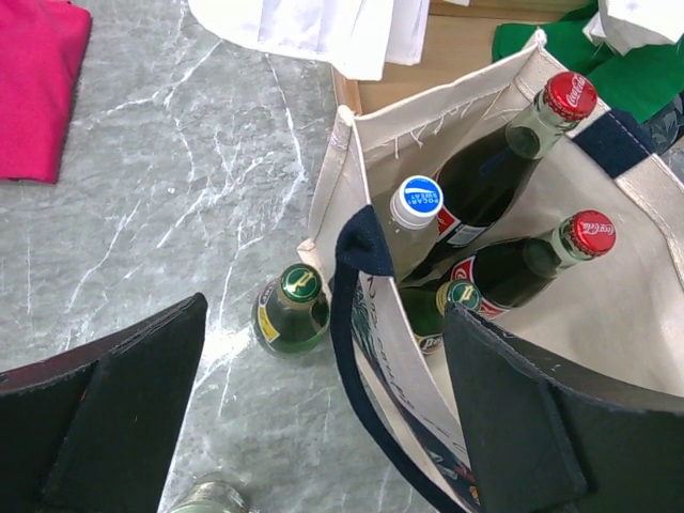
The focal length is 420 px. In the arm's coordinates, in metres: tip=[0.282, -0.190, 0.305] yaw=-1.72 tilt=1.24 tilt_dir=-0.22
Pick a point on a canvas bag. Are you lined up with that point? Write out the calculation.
Canvas bag: at (616, 301)
Where the gripper would land if it went straight down: (275, 374)
Gap right in the picture ≈ 0.237 m
Gap up in the picture ≈ 0.044 m
Picture right, in the arm's axes = (cos(yaw), sin(yaw)) = (cos(-1.72), sin(-1.72)) = (-0.149, -0.989)
Picture up, in the arm's axes = (-sin(yaw), cos(yaw)) = (0.989, -0.149)
Move = gap right × picture right + gap up × picture up = 0.237 × (-0.149, -0.989) + 0.044 × (0.989, -0.149) = (0.008, -0.241) m
New position = tip + move = (0.282, -0.190) + (0.008, -0.241) = (0.290, -0.431) m
Distance to move = √(0.008² + (-0.241)²) = 0.241 m
Lined up (within 0.02 m)? 0.241 ≥ 0.02, so no
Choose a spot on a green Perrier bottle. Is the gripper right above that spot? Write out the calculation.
Green Perrier bottle: at (291, 312)
Where the gripper would land if it went straight down: (275, 374)
Gap right in the picture ≈ -0.001 m
Gap up in the picture ≈ 0.028 m
Picture right, in the arm's axes = (cos(yaw), sin(yaw)) = (cos(-1.72), sin(-1.72)) = (-0.149, -0.989)
Picture up, in the arm's axes = (-sin(yaw), cos(yaw)) = (0.989, -0.149)
Move = gap right × picture right + gap up × picture up = -0.001 × (-0.149, -0.989) + 0.028 × (0.989, -0.149) = (0.028, -0.003) m
New position = tip + move = (0.282, -0.190) + (0.028, -0.003) = (0.310, -0.193) m
Distance to move = √(0.028² + (-0.003)²) = 0.028 m
Lined up (within 0.02 m)? 0.028 ≥ 0.02, so no
